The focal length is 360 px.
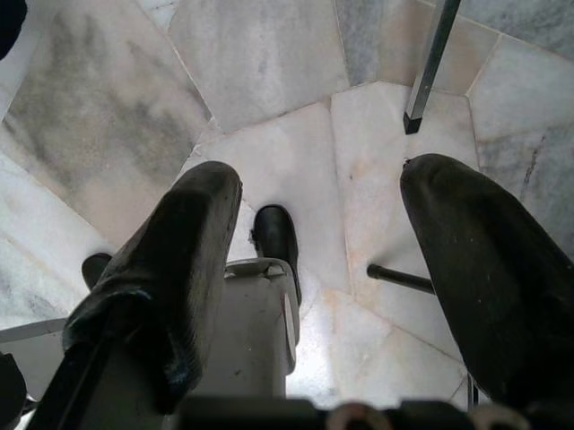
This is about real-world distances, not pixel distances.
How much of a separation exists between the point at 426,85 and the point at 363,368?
51.6 cm

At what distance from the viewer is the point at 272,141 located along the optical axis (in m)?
0.629

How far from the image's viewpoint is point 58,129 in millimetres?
614

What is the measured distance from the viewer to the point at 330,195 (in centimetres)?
64.1

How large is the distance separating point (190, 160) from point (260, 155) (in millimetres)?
122

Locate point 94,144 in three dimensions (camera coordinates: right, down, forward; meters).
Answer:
(-0.334, -0.111, 0.618)

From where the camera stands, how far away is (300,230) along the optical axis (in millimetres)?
644

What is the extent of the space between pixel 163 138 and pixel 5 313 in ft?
1.394

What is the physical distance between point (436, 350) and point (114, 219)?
0.631 metres

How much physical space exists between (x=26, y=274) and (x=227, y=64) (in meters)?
0.513

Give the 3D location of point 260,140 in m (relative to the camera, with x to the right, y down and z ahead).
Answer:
(-0.048, -0.120, 0.628)

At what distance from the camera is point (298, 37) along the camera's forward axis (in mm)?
612

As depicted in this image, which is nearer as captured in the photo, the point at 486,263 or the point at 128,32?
the point at 486,263

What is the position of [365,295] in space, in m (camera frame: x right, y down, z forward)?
(0.141, 0.157, 0.656)

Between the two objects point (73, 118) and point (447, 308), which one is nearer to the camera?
point (447, 308)

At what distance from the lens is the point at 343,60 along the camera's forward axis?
61.8cm

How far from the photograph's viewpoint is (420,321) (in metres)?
0.662

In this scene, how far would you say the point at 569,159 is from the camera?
649 mm

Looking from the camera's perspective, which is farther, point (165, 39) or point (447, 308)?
point (165, 39)

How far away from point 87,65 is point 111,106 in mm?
77

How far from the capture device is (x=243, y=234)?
641mm
